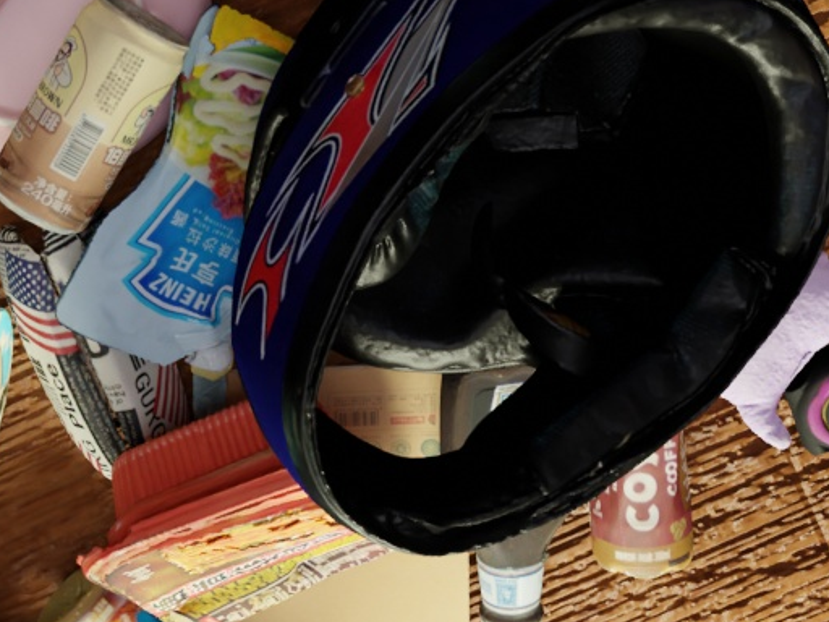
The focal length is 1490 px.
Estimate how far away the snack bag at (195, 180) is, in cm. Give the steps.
Edge pixels: (290, 38), (132, 355)
Physical span: about 19.1 cm
Apparent span = sqrt((290 - 132)^2 + (355 - 38)^2) = 354 px
Depth = focal length * physical span / apparent span = 1490 * 19.1 / 354 = 80.4 cm
